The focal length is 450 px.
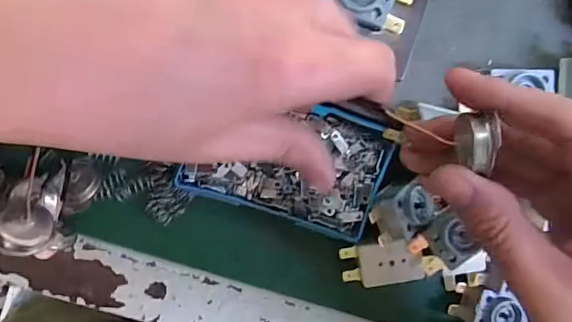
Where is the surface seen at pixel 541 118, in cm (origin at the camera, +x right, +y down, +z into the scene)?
(8.6, -1.5, 15.6)

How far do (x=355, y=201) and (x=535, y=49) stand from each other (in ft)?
0.452

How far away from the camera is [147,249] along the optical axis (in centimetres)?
29.5

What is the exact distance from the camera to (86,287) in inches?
10.72

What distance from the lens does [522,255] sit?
0.545 feet

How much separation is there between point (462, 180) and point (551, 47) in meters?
0.152

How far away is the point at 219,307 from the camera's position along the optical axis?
289 mm

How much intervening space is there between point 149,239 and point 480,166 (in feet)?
0.688

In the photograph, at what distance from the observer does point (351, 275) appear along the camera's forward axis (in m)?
0.290

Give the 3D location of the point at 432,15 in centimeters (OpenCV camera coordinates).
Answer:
(8.3, -8.4, 25.6)

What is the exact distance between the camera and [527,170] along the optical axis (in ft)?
0.634

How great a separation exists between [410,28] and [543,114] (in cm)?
9.1

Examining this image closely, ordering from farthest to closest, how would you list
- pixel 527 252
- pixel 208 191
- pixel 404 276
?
pixel 404 276 > pixel 208 191 > pixel 527 252

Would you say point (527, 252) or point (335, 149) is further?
point (335, 149)

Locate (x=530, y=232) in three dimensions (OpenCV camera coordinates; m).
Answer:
(0.086, 0.025, 0.167)

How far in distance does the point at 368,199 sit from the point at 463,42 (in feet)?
0.347

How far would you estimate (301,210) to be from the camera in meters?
0.266

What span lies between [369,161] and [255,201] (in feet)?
0.233

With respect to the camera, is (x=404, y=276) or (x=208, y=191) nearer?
(x=208, y=191)

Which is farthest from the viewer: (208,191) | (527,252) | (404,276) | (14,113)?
(404,276)

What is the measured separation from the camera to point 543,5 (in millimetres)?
266

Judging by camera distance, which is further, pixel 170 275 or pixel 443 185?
pixel 170 275

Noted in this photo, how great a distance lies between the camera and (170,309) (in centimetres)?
28.5
